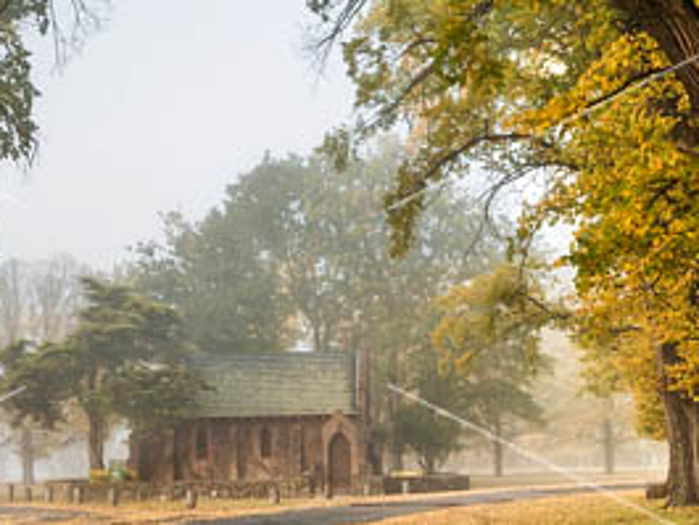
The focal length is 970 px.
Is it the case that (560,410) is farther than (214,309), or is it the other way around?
(560,410)

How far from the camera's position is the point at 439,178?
821 inches

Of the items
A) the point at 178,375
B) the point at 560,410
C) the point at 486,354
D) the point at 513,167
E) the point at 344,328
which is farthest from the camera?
the point at 560,410

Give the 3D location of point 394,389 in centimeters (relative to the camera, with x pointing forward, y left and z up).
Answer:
(5673, -244, -734)

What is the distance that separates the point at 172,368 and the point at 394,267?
28697mm

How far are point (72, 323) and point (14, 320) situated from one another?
19.7ft

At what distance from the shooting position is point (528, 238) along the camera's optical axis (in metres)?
18.0

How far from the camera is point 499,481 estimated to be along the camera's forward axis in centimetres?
6169

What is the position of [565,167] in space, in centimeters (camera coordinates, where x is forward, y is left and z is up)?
(2137, -444, 197)

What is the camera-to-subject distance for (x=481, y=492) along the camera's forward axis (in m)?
45.8

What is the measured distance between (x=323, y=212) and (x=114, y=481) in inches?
1230

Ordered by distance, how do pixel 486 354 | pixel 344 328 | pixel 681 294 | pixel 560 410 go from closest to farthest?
pixel 681 294 → pixel 486 354 → pixel 344 328 → pixel 560 410

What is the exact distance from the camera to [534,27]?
67.8 feet

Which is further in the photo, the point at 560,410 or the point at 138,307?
the point at 560,410

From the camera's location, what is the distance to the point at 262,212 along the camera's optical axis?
67.2 metres

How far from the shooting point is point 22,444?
62.7m

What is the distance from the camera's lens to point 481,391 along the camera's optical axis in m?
57.2

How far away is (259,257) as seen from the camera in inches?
2669

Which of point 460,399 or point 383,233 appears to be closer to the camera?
point 460,399

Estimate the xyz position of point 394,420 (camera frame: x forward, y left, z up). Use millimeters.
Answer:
(54706, -2358, -8843)

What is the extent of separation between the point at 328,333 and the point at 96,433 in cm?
2626

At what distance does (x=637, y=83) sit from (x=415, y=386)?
46.1m

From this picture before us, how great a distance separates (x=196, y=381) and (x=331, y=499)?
27.1ft
